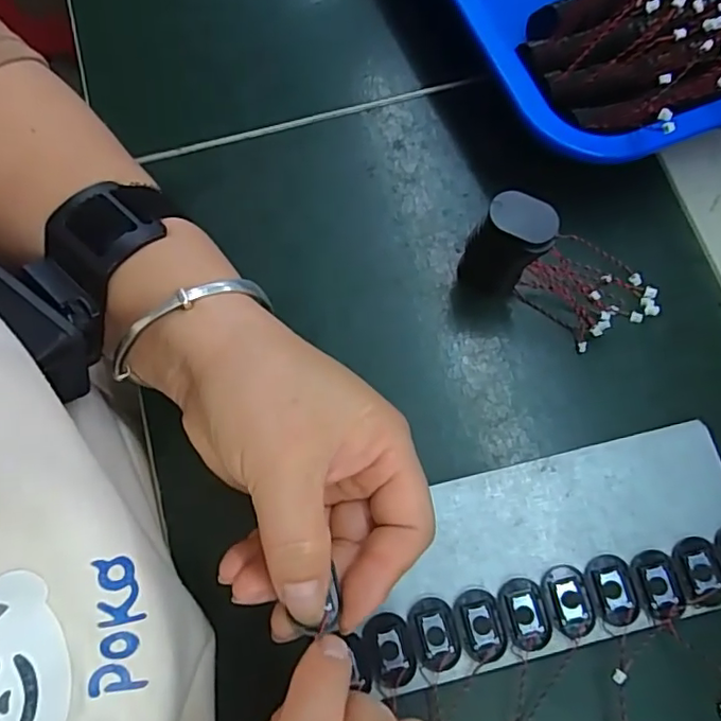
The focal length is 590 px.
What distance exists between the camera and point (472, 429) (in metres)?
0.283

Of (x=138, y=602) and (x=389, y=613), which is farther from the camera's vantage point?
(x=389, y=613)

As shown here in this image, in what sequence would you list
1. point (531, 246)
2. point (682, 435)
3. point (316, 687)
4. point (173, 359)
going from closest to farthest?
point (316, 687) < point (173, 359) < point (531, 246) < point (682, 435)

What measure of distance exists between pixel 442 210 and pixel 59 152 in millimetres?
182

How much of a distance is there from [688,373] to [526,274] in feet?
0.303

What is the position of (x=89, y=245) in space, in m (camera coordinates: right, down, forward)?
(-0.100, -0.042, 0.217)

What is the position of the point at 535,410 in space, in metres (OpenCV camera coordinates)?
(0.085, 0.024, 0.286)

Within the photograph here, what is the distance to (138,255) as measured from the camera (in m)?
0.221

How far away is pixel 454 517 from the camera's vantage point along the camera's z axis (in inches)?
10.50

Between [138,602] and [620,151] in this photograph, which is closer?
[138,602]

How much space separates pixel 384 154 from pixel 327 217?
48 mm

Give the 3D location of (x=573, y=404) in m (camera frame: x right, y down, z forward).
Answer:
(0.103, 0.021, 0.286)

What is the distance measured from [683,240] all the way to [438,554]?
0.202 meters

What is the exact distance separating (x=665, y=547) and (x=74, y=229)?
0.909 ft

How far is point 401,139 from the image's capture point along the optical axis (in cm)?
32.6

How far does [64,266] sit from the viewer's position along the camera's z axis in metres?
0.228

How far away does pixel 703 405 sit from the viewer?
28.0 cm

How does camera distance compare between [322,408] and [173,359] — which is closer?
[322,408]

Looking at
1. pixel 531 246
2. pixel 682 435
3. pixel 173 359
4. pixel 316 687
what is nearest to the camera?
pixel 316 687

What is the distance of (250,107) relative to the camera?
333 millimetres

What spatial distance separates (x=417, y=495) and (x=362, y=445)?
26 mm

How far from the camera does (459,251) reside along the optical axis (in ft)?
1.009

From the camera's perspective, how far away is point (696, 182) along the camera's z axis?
31.3cm
